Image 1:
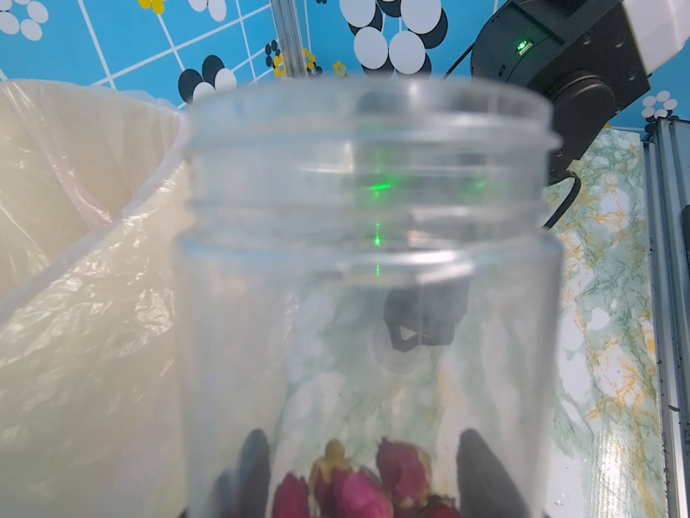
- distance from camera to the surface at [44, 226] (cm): 26.8
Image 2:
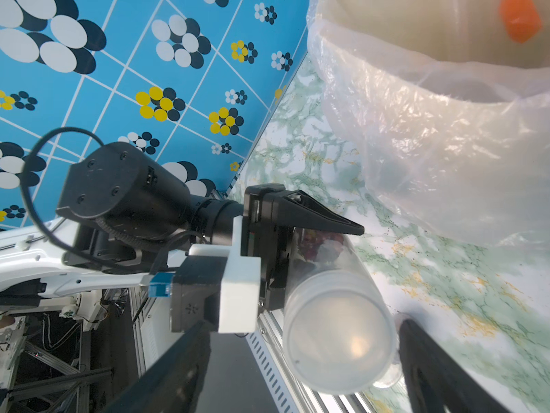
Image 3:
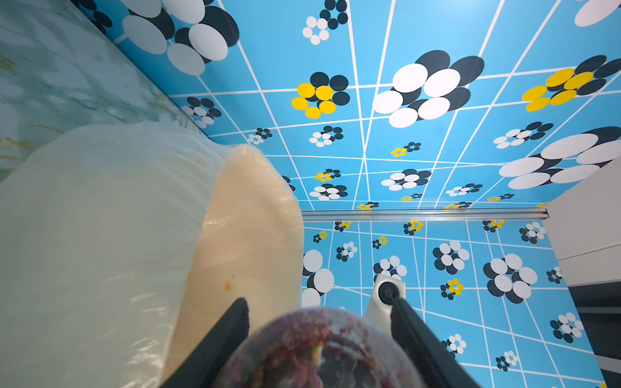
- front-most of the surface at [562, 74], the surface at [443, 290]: surface at [562, 74]
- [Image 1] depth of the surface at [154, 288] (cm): 14.5
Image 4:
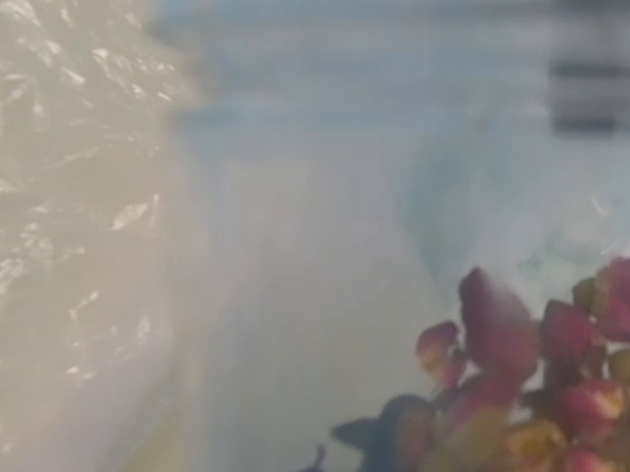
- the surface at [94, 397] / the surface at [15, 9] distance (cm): 6.3
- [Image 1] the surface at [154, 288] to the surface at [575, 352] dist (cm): 39.1
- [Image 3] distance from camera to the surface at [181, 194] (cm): 12.2
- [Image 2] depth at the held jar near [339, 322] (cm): 10.0
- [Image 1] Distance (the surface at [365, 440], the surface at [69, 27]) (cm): 60.7
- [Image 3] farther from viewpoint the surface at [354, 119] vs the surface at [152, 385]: surface at [354, 119]
